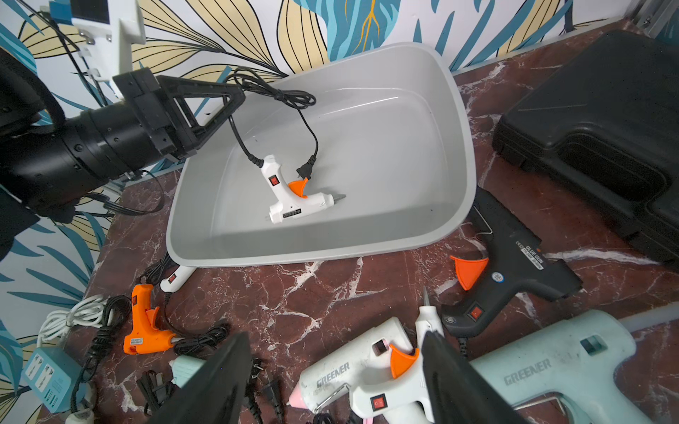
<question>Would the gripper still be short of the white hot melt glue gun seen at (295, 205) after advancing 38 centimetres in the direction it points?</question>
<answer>Nope</answer>
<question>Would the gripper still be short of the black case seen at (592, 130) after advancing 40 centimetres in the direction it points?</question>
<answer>Nope</answer>
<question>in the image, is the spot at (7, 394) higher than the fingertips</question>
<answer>Nope</answer>
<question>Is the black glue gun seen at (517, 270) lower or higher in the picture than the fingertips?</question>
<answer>Higher</answer>
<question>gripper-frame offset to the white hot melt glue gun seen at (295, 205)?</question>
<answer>5.8 centimetres to the left / 6.5 centimetres down / 25.3 centimetres forward</answer>
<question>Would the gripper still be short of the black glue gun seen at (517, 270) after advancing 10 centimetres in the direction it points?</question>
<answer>Yep</answer>
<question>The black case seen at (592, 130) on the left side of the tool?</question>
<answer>Nope</answer>
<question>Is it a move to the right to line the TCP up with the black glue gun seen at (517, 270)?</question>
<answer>Yep</answer>
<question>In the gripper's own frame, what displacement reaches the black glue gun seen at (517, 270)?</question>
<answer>20.1 centimetres to the right / 8.6 centimetres down / 14.6 centimetres forward</answer>
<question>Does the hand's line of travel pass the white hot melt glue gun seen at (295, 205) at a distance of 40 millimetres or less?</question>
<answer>Nope</answer>
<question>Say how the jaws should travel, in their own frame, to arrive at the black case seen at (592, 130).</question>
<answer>28.7 centimetres to the right / 4.3 centimetres up / 21.3 centimetres forward</answer>
